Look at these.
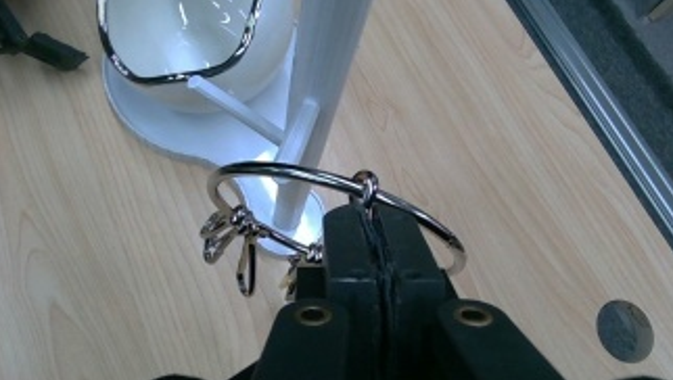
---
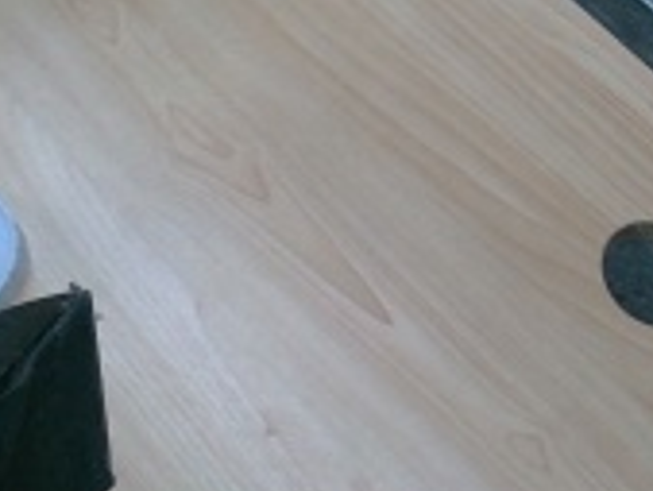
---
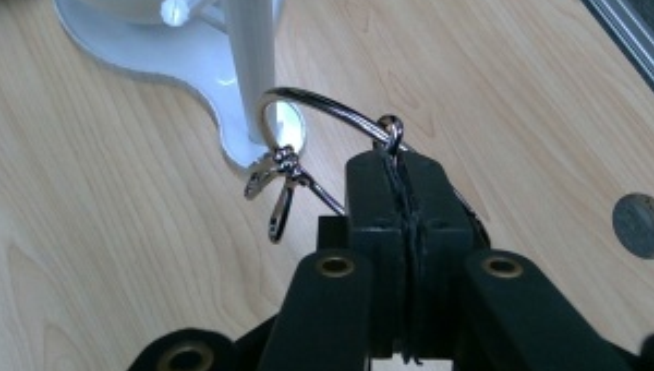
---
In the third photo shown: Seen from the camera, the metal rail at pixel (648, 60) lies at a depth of 44.0 inches.
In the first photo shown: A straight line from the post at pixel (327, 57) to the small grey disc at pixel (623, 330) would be 14.2 inches long.
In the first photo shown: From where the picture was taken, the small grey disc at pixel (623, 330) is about 14.4 inches away.
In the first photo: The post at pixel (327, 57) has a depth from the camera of 5.6 inches.
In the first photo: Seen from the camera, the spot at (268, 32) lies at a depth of 11.7 inches.
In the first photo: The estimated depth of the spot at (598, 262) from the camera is 15.1 inches.
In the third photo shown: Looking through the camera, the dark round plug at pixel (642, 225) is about 13.5 inches away.
